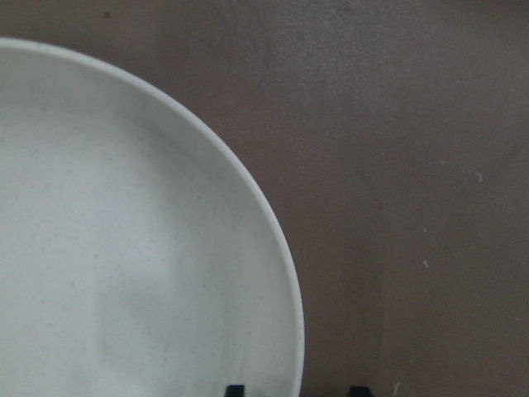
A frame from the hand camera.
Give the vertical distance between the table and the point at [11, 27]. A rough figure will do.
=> approximately 0 millimetres
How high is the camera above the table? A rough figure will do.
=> approximately 159 millimetres
